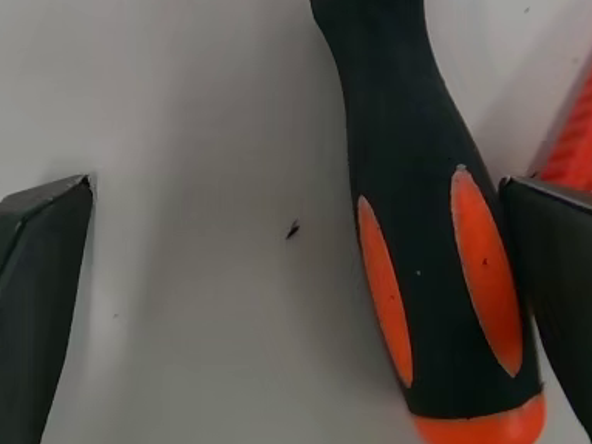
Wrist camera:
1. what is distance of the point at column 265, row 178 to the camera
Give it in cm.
10.6 centimeters
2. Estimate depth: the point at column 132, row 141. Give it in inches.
4.0 inches
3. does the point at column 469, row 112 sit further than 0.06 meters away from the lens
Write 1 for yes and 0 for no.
1
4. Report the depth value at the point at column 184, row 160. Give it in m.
0.104 meters
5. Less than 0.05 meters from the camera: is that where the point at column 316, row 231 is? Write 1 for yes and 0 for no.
0
